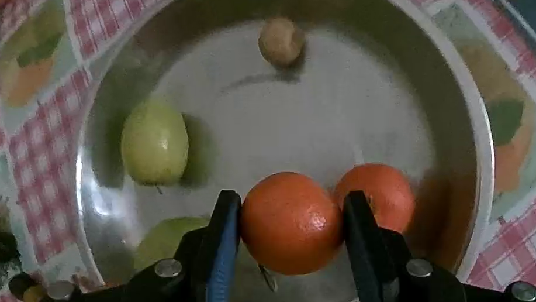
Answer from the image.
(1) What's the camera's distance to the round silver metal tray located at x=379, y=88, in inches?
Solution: 7.4 in from the camera.
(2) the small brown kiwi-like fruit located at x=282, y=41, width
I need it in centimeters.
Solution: Just about 2.5 cm.
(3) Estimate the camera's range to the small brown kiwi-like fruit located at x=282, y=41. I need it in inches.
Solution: I'd say 7.6 in.
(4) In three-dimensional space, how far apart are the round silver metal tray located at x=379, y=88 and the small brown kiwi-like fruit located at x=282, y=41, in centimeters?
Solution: They're about 5.8 cm apart.
